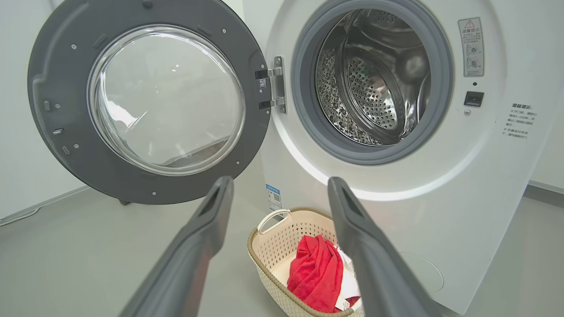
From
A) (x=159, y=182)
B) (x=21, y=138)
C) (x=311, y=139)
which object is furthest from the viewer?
(x=21, y=138)

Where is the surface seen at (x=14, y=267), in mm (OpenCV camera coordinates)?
(-856, 345, 664)

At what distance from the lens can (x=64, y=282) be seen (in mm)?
610

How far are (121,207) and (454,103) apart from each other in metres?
1.122

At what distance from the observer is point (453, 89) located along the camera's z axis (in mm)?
380

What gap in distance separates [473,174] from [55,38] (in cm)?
67.6

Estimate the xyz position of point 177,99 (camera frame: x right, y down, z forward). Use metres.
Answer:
(-0.197, -0.110, 0.453)

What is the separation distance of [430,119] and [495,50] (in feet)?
0.391

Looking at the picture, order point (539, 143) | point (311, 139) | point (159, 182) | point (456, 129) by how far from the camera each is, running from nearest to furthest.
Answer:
1. point (539, 143)
2. point (456, 129)
3. point (159, 182)
4. point (311, 139)

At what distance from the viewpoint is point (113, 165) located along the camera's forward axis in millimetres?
426

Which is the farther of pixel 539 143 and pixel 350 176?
pixel 350 176

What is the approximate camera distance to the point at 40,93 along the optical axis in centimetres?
35.6

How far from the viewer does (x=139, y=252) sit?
0.710 meters

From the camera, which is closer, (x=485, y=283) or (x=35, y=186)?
(x=485, y=283)

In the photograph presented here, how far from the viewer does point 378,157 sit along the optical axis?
488 mm

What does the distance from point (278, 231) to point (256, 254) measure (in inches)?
3.38

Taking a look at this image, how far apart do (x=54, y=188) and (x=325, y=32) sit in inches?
46.65

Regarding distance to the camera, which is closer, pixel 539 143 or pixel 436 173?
pixel 539 143

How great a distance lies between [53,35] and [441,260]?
0.773 metres

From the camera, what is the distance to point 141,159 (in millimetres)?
438

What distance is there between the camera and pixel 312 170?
0.596 meters

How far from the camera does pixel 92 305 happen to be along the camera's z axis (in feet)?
1.784

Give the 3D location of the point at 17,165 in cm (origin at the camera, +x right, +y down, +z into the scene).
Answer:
(-99.7, 2.1, 82.7)
